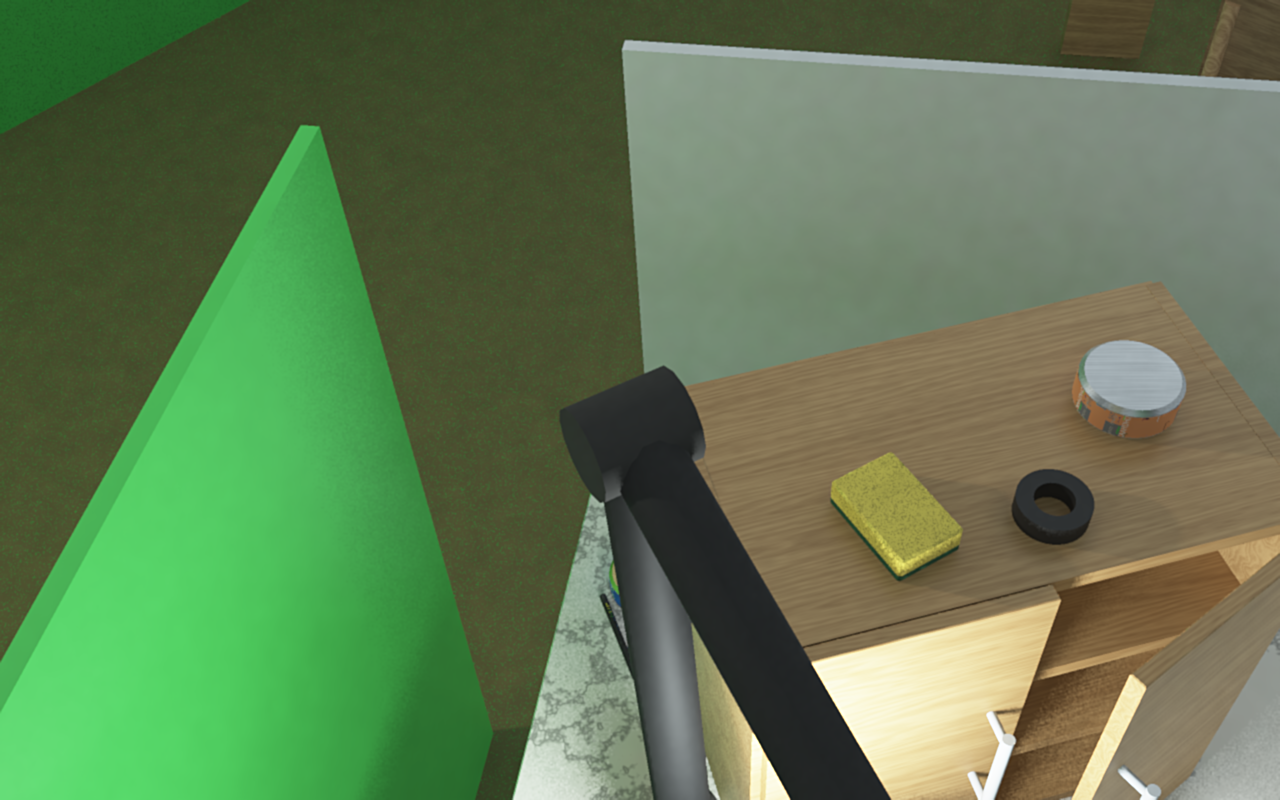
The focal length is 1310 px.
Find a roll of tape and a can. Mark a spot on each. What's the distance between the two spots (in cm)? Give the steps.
Roll of tape: at (1048, 523), depth ≈ 100.3 cm
Can: at (1128, 389), depth ≈ 106.6 cm
Offset across the image ≈ 13.3 cm
Depth offset = 106.6 - 100.3 = 6.3 cm
Straight-line distance = √(offset across the image² + depth offset²) = √(13.3² + 6.3²) = 14.7 cm
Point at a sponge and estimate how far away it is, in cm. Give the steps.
Position in the image: (895, 516)
Opposite edges: (856, 469), (935, 561)
Size in the image = √((935 - 856)² + (561 - 469)²) = 121 px
Physical size ≈ 9.4 cm
Distance = focal length · physical size / size in the image = 1310 · 9.4 / 121 = 101.8 cm
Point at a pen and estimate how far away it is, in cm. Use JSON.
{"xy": [616, 630], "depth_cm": 148.3}
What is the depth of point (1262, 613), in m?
1.031
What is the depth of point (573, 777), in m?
1.379
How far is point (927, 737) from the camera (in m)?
1.104
